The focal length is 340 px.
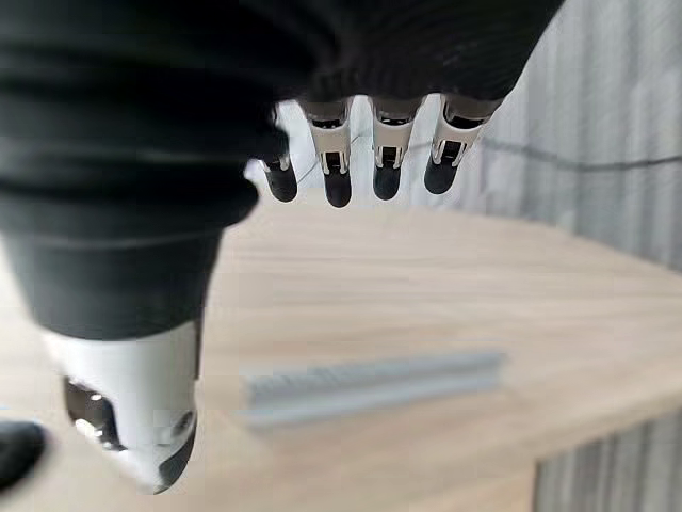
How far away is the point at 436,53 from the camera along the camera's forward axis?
0.217ft

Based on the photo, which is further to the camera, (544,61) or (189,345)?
(544,61)

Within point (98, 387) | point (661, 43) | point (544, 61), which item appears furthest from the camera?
point (544, 61)

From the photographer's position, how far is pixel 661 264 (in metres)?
0.56

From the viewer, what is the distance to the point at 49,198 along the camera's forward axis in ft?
0.14

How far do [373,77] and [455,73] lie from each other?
1.8cm

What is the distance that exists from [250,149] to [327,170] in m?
0.11

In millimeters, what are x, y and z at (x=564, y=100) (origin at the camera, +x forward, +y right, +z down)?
(693, 497, -352)

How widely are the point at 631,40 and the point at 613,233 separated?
346mm

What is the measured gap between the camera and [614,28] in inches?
23.95

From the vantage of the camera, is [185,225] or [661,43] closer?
[185,225]

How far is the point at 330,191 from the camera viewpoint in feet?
0.58

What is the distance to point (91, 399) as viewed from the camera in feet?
0.20

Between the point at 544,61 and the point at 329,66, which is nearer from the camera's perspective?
the point at 329,66

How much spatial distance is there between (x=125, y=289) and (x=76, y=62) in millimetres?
31

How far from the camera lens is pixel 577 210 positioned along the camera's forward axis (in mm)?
678

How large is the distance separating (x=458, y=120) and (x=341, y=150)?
4.7 centimetres

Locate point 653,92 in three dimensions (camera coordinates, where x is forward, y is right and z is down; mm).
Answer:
(562, 565, -306)

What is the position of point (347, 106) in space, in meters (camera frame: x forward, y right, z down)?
(0.109, 0.008, -0.053)

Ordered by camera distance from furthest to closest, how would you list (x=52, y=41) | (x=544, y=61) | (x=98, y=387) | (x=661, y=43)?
(x=544, y=61)
(x=661, y=43)
(x=98, y=387)
(x=52, y=41)

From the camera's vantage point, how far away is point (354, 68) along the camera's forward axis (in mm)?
68

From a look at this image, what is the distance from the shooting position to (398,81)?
0.07 m
